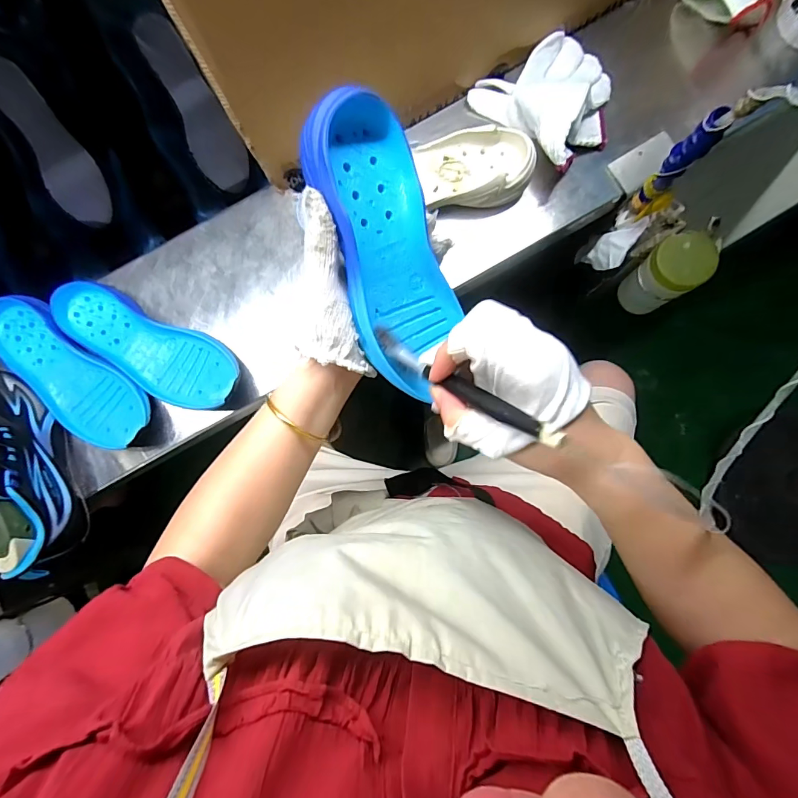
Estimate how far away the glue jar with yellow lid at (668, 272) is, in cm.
60.6
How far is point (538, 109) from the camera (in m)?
0.489
